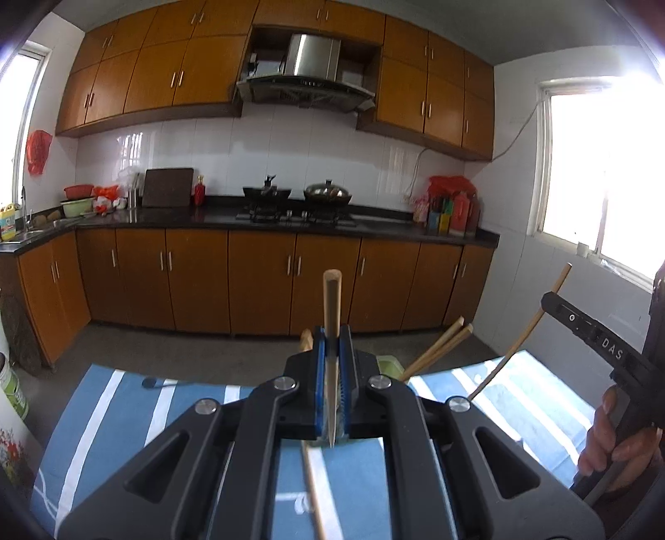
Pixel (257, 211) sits 1.51 m from the camera.
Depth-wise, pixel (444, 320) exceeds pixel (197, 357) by 0.56 m.
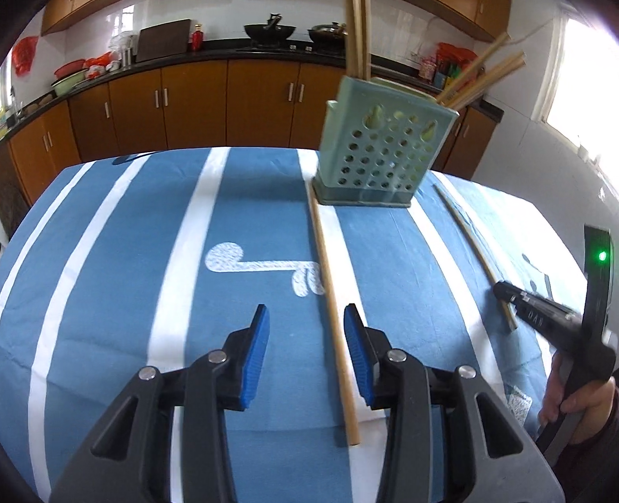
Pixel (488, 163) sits 1.44 m from the camera.
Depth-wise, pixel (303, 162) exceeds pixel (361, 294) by 0.13 m.
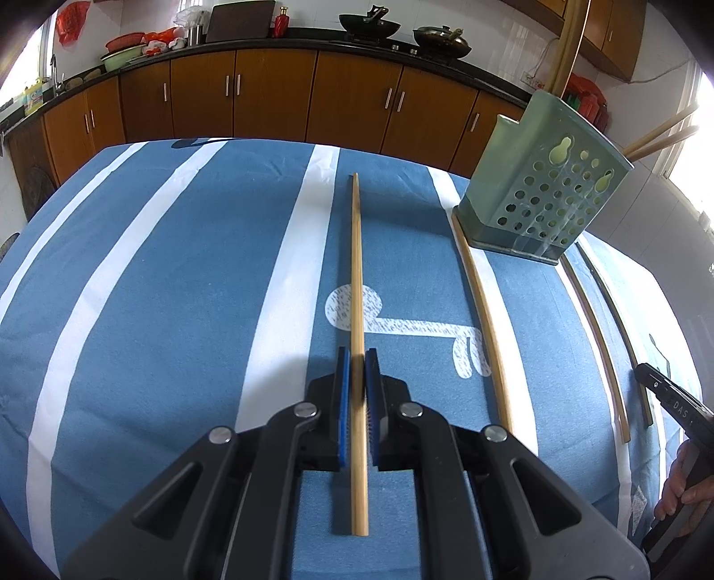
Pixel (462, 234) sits 0.22 m from the camera.
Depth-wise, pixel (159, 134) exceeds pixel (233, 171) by 0.81 m.
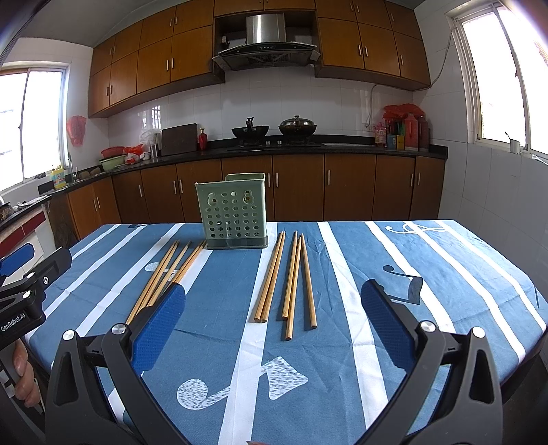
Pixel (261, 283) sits 0.32 m from the camera.
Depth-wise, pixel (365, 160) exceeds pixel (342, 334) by 1.20 m.
